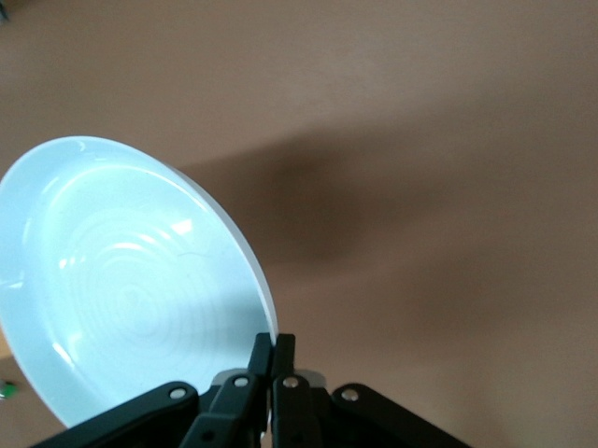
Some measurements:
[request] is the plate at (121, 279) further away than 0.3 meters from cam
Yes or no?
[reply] no
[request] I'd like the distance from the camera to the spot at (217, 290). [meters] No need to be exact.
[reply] The depth is 0.18 meters.
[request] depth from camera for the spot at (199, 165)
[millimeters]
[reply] It's about 512 millimeters away.
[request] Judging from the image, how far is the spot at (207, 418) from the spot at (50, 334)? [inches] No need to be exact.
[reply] 7 inches
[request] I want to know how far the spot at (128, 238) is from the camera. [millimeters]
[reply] The spot at (128, 238) sits about 184 millimeters away.
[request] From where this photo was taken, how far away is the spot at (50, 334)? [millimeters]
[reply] Approximately 208 millimeters.
